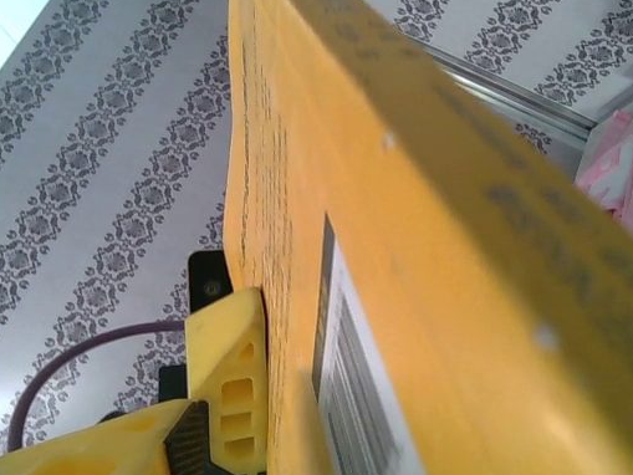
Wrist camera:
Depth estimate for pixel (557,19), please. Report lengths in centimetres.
69.0 cm
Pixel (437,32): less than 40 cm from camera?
no
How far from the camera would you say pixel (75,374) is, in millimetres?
720 mm
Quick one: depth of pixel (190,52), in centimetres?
83.9 cm
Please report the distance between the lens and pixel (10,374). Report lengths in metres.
0.712 m
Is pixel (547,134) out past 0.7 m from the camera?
yes
